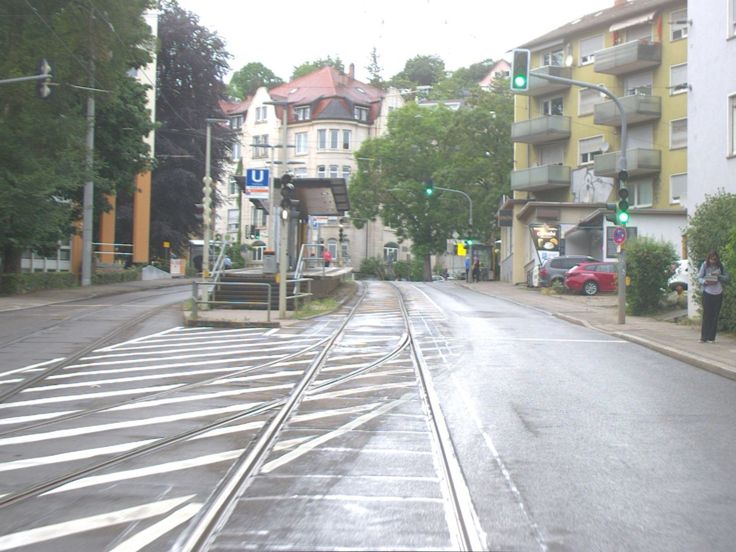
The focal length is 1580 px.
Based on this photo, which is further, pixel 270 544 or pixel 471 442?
pixel 471 442

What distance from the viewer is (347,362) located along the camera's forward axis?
74.1 ft

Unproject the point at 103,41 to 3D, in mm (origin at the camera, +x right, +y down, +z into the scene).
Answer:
(-9840, -8653, 58630)

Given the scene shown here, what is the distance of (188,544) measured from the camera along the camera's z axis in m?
8.35

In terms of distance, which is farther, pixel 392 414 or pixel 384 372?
pixel 384 372

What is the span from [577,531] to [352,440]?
4.44 metres

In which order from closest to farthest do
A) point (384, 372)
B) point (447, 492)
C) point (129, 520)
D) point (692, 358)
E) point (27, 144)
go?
point (129, 520)
point (447, 492)
point (384, 372)
point (692, 358)
point (27, 144)

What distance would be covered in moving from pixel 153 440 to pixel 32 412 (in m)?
2.31

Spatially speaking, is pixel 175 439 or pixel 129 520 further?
pixel 175 439

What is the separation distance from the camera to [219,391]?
17.6 m

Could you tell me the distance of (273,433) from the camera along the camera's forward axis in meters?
13.6

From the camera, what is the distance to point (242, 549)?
8126 mm

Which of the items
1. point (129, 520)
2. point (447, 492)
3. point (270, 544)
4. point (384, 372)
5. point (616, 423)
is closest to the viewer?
point (270, 544)

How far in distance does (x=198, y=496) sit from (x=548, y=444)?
4121mm

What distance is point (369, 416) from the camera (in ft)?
49.4

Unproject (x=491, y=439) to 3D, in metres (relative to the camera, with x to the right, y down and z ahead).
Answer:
(1.05, 1.37, 13.37)

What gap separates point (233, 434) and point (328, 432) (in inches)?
33.1

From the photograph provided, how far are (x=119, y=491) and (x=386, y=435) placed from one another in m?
4.19

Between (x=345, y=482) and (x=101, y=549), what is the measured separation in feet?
8.92

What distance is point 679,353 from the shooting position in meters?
26.4

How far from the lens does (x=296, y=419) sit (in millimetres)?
15269

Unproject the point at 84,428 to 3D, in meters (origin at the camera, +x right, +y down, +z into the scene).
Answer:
(-2.49, 1.33, 13.85)

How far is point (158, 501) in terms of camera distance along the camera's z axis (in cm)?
963
